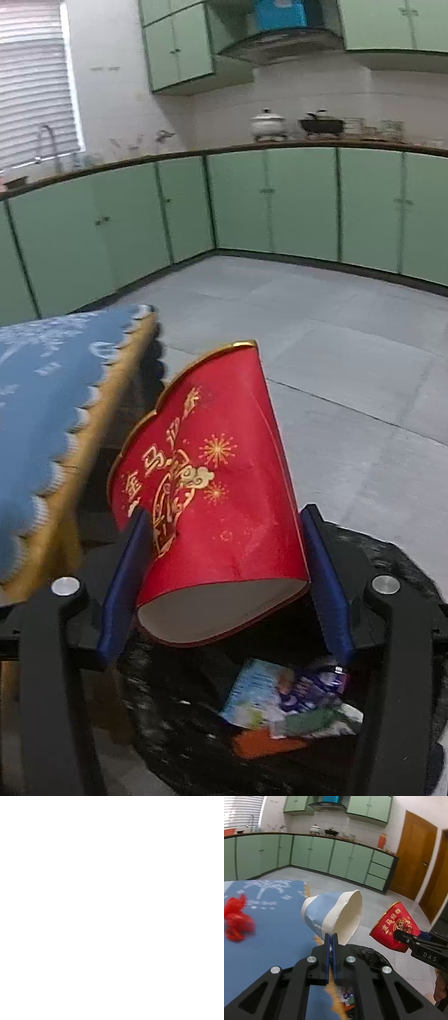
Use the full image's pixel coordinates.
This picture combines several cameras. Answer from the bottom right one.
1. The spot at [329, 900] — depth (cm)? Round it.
approximately 14 cm
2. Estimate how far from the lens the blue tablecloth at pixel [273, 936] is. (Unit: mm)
approximately 209 mm
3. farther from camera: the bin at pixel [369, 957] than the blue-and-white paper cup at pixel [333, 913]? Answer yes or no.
yes
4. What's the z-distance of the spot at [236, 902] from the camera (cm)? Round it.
approximately 18 cm
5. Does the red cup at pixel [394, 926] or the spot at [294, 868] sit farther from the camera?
the spot at [294, 868]
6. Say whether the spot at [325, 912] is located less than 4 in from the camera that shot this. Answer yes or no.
no
